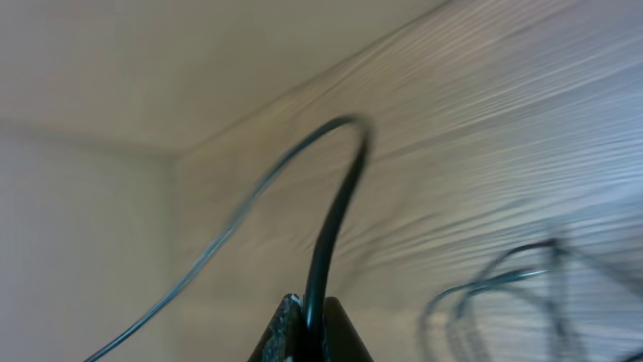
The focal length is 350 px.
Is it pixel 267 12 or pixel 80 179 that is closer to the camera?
pixel 267 12

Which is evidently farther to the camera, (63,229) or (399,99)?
(63,229)

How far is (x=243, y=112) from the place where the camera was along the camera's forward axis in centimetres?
70.1

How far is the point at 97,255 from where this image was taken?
818mm

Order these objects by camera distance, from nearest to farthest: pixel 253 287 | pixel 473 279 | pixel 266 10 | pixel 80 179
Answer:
pixel 473 279 < pixel 266 10 < pixel 253 287 < pixel 80 179

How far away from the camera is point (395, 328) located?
1.474 ft

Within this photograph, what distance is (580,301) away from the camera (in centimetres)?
32.1

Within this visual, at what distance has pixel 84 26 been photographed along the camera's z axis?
42.4cm

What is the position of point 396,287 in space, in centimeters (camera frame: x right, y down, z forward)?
(9.7, 13.8, 45.3)

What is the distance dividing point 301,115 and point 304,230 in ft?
0.64

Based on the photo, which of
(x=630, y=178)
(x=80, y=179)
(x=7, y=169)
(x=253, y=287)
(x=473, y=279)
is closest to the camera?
(x=630, y=178)

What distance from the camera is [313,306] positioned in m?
0.08

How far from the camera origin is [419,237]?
436mm

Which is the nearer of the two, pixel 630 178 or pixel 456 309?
pixel 630 178

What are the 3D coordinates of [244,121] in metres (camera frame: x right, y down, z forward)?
(-0.159, -0.121, 0.723)

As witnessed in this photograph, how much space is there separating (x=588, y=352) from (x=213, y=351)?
0.67 m

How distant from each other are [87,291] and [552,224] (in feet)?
2.95

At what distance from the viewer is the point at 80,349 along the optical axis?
0.75m

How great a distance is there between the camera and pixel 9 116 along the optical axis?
64.2 centimetres

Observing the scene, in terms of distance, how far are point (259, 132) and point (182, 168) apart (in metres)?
0.33

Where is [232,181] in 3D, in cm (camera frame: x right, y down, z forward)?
(-18.7, 0.1, 73.6)

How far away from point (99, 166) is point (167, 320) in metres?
0.42

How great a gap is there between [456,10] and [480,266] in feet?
0.99
